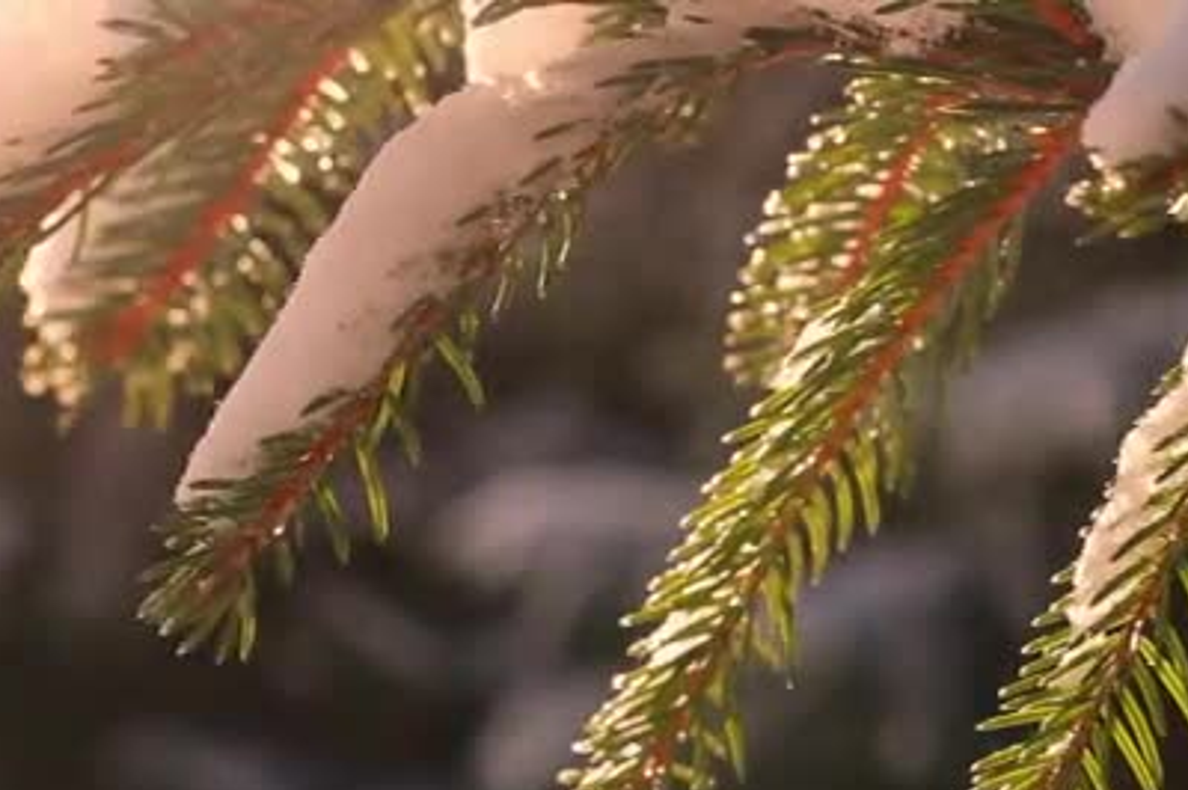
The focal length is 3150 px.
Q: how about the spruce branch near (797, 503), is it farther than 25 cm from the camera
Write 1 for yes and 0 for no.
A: 1
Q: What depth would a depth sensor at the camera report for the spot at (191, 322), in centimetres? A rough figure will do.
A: around 33 cm
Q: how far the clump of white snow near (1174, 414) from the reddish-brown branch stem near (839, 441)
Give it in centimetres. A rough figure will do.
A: around 4 cm
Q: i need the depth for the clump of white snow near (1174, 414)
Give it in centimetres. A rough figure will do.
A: around 41 cm
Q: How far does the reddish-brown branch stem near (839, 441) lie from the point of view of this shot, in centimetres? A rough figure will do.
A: around 40 cm
